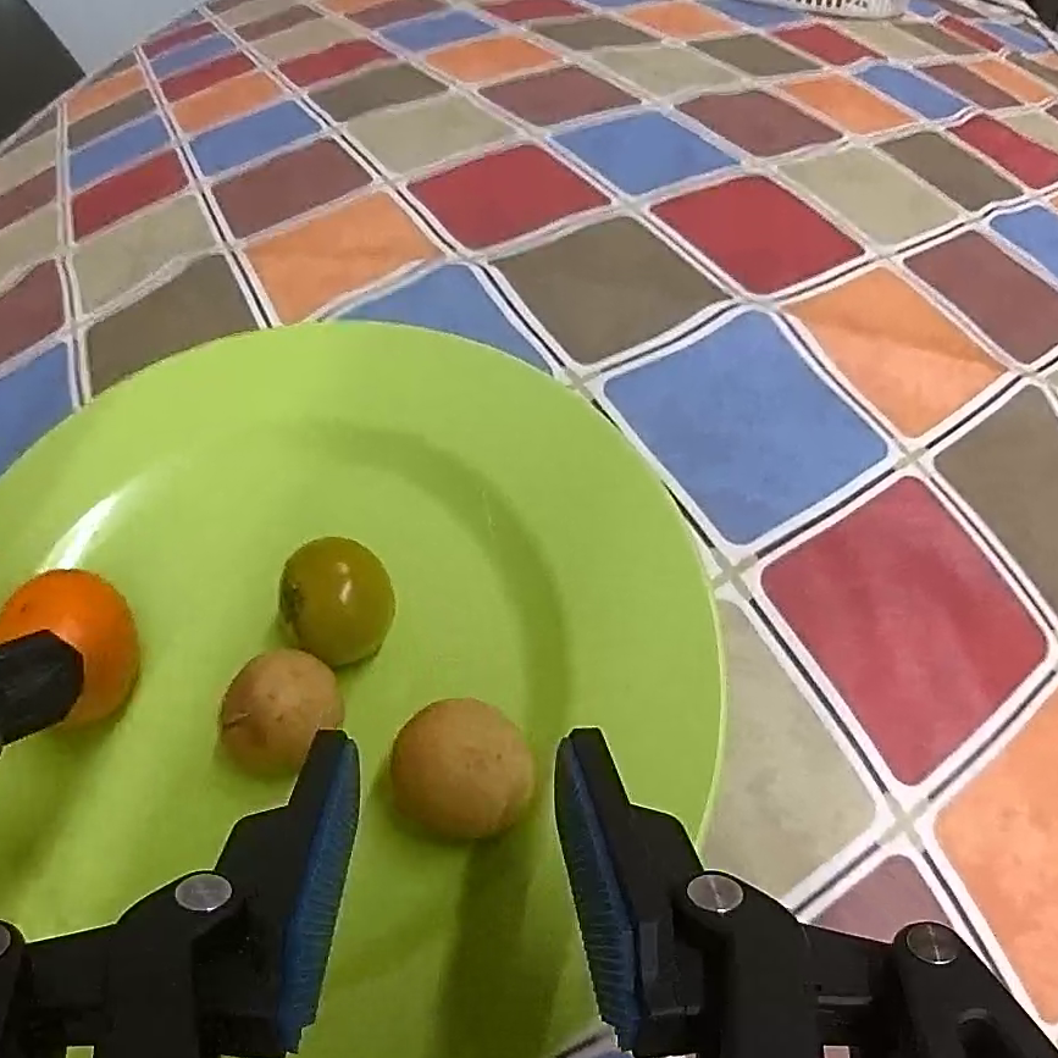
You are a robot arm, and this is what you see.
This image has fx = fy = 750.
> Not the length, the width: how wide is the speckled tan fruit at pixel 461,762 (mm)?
28 millimeters
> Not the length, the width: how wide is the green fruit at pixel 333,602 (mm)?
27 millimeters
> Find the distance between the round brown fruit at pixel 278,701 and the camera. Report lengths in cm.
15 centimeters
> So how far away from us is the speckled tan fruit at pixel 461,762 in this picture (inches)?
6 inches
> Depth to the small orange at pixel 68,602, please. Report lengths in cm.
16 centimeters
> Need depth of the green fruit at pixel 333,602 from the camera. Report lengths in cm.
16 centimeters
